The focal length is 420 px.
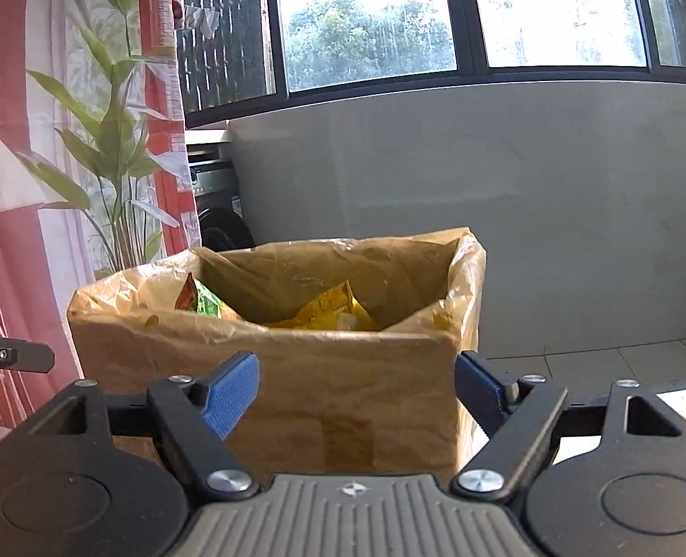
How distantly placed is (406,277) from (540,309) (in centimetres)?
122.3

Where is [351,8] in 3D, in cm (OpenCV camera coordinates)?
(2.6, -101.9, 139.7)

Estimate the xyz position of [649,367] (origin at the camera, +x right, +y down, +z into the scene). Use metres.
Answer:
(1.064, 0.331, 1.197)

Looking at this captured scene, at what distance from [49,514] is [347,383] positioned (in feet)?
0.559

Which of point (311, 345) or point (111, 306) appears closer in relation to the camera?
point (311, 345)

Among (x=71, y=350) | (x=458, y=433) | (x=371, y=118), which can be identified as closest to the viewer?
(x=458, y=433)

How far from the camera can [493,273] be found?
1.416m

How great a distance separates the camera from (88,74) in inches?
23.28

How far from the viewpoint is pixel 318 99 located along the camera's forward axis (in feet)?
4.890

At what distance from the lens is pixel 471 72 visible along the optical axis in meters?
1.364

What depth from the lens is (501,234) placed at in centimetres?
136.9

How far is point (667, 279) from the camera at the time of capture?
1247 mm

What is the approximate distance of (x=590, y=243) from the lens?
1.297 metres

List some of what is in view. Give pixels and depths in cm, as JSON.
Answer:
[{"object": "snack packets", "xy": [323, 312], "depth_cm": 35.1}]

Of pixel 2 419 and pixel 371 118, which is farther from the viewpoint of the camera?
pixel 371 118

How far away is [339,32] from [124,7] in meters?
0.995

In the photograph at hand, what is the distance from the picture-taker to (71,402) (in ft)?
0.253

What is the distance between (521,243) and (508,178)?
22.7cm
